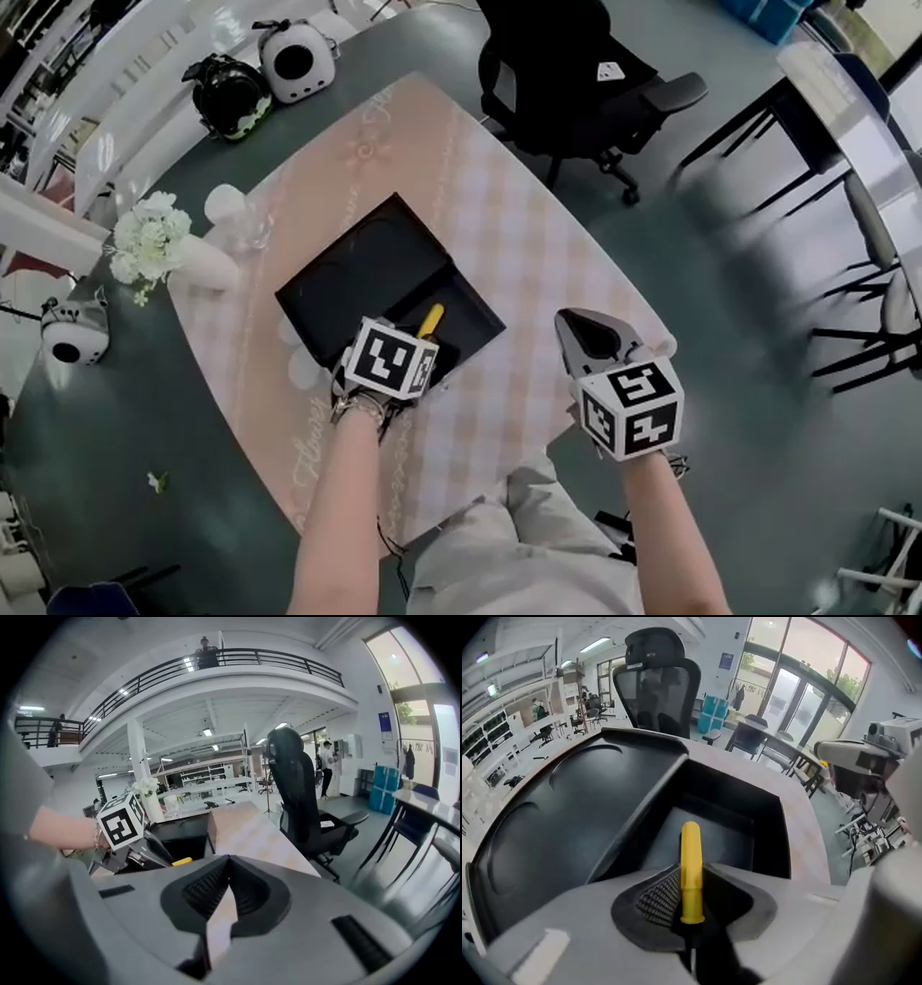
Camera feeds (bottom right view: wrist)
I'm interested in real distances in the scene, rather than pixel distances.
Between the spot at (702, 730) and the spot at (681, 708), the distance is 9 feet.
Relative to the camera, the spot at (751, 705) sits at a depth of 9 feet.
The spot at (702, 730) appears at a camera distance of 9 feet.
